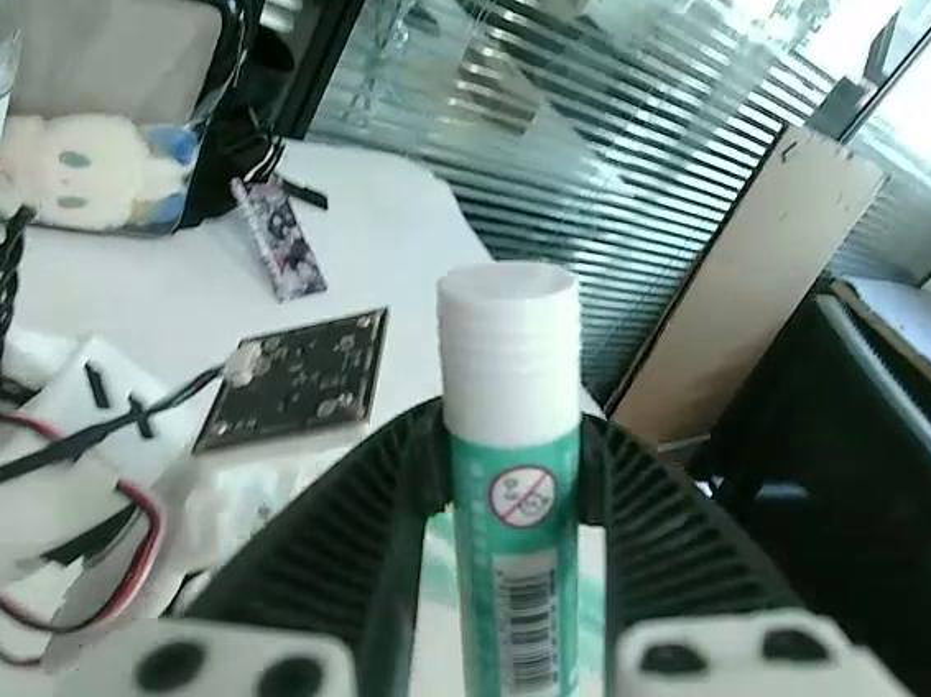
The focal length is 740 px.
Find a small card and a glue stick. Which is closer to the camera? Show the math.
Small card: pixel (290, 262), depth: about 58.9 cm
Glue stick: pixel (510, 314), depth: about 11.0 cm
Comparison: 11.0 < 58.9
Answer: glue stick
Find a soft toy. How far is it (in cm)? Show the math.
Pixel: (86, 170)
Opposite edges: (93, 114), (93, 229)
Size in pixels = 229 - 114 = 115 px
Physical size: about 7.7 cm
Distance = focal length * physical size / size in pixels = 740 * 7.7 / 115 = 49.5 cm
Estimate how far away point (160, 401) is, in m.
0.435
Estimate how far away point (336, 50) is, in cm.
79.2
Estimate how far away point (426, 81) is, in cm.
90.9
